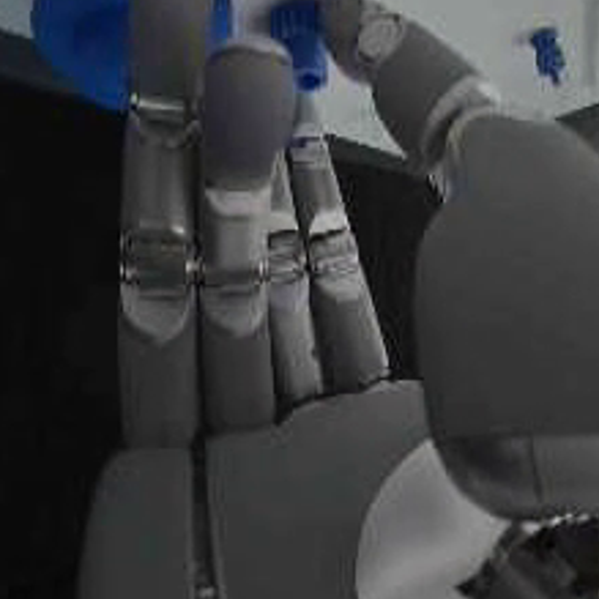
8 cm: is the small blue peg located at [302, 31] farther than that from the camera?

yep

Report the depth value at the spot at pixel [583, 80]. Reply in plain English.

Roughly 17.0 cm from the viewpoint.

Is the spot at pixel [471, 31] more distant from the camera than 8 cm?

yep

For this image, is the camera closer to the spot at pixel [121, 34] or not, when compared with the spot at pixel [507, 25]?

yep

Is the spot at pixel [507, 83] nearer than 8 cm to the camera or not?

nope

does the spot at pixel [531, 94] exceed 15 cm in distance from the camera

yep

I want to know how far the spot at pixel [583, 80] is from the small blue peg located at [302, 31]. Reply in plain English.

Around 20.1 cm, point to point.

